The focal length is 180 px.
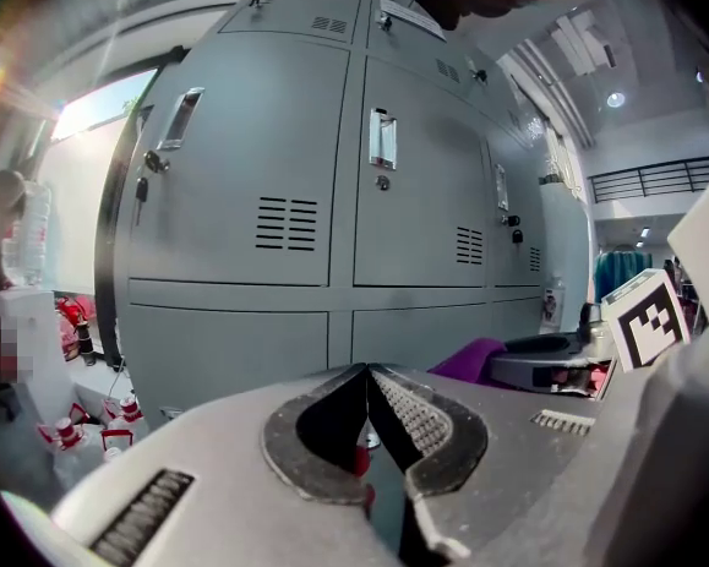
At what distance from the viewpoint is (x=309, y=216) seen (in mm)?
199

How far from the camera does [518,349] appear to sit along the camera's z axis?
0.162 meters

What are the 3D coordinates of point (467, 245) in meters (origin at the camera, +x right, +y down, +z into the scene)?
(0.188, -0.063, 0.274)

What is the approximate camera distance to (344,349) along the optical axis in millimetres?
225

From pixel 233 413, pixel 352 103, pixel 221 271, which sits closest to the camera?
pixel 233 413

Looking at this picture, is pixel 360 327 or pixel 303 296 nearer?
pixel 303 296

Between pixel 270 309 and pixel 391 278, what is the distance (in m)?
0.151

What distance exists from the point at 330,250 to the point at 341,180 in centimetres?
8.8

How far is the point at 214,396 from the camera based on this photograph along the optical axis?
180 mm

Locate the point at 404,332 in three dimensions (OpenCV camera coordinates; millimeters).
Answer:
(70, 69, 249)

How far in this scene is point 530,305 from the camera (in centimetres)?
36.4

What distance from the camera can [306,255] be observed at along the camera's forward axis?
0.203 m

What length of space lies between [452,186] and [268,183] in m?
0.273

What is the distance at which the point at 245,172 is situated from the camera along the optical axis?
172mm

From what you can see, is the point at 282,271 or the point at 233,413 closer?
the point at 233,413

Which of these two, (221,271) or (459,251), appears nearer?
(221,271)

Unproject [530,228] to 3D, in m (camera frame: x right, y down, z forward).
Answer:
(0.451, -0.138, 0.348)

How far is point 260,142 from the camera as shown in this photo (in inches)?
6.78

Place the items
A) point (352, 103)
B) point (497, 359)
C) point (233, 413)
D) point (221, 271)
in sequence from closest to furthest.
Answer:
point (233, 413)
point (497, 359)
point (221, 271)
point (352, 103)

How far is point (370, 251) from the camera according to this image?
0.739ft

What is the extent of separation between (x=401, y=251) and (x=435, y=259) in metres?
0.060

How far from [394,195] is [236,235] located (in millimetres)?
200

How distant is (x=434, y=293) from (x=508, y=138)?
48.9 centimetres
